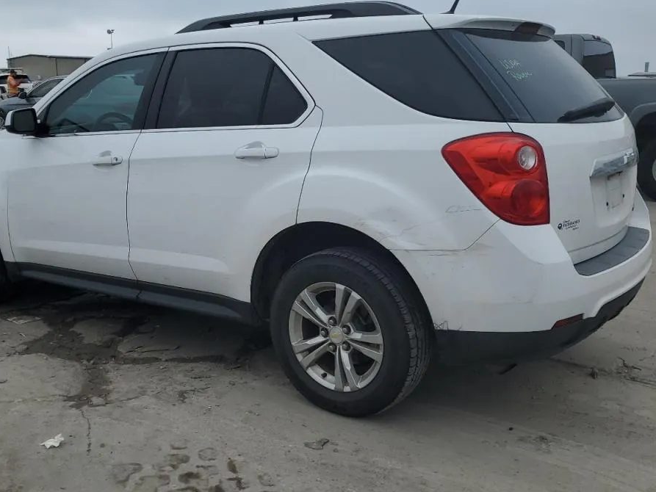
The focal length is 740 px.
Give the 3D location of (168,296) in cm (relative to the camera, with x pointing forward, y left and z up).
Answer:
(397, 86, -27)

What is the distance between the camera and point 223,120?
3.69 m

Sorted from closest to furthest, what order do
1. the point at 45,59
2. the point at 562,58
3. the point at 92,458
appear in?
the point at 92,458, the point at 562,58, the point at 45,59

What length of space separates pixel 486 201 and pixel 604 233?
0.74 meters

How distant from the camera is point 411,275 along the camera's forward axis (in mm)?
3128

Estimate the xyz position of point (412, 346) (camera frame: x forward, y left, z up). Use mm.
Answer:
(3146, -351, -418)

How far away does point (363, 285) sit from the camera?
10.5ft

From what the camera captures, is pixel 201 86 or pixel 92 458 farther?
pixel 201 86

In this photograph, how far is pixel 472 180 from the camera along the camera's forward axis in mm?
2964

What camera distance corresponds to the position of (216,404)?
3.61 m

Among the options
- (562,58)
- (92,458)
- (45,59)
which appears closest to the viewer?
(92,458)

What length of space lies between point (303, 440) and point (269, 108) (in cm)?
155

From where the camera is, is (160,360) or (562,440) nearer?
(562,440)

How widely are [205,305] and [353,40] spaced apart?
1523 mm

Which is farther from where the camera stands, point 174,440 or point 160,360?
point 160,360

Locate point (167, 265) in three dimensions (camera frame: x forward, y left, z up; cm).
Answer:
(386, 84, -10)

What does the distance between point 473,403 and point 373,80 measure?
1.64 metres

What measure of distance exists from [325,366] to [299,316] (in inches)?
10.9

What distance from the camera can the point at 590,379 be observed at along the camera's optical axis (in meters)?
4.00

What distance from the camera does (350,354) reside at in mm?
3378

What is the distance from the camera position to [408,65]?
3251 millimetres

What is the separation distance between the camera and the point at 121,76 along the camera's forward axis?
4.20 metres

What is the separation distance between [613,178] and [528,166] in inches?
29.5
